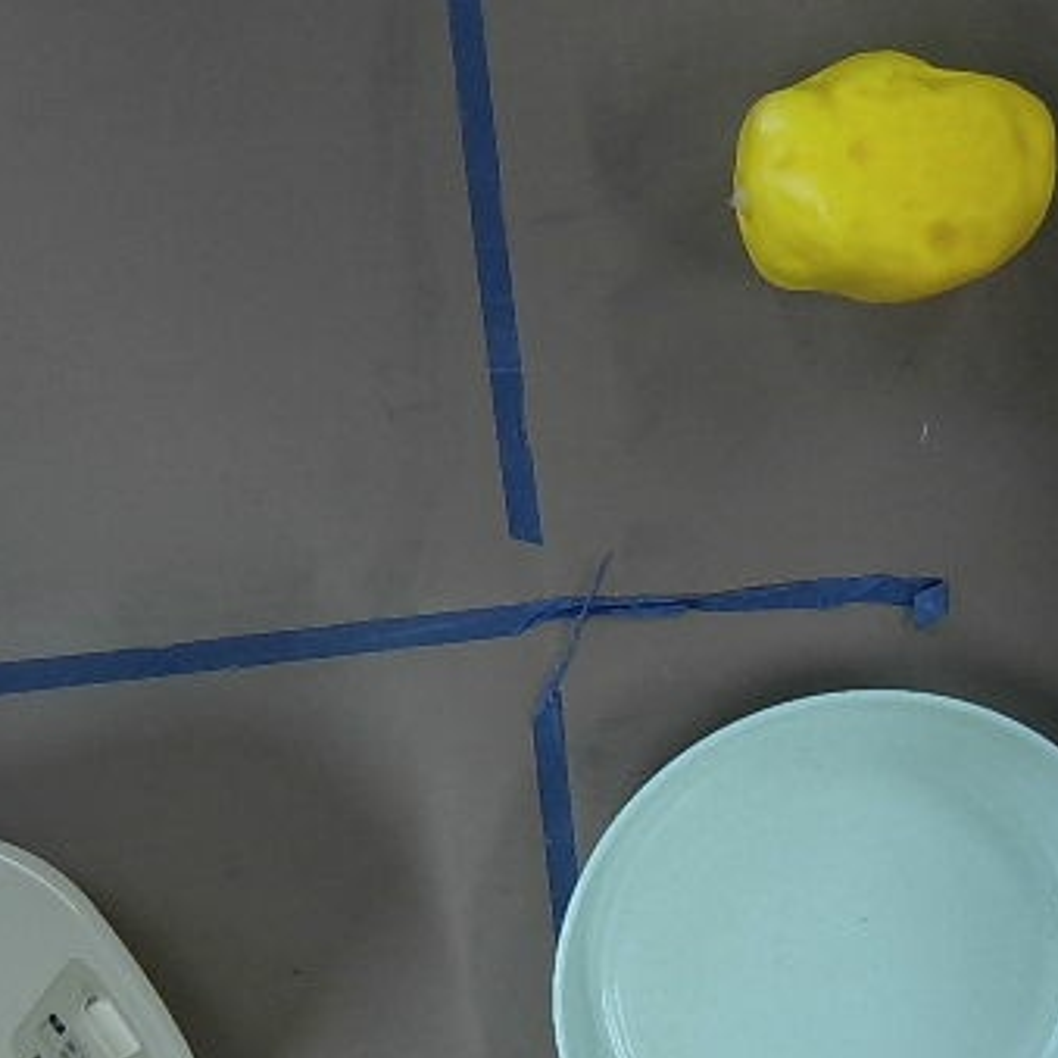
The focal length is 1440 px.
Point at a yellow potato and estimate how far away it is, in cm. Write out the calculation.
Location: (894, 176)
Opposite edges: (734, 151), (1051, 206)
Size in the image = √((1051 − 734)² + (206 − 151)²) = 322 px
Physical size ≈ 9.0 cm
Distance = focal length × physical size ÷ size in the image = 1440 × 9.0 ÷ 322 = 40.2 cm
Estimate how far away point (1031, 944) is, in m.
0.484
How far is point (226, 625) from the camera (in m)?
0.457
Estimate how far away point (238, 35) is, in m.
0.421
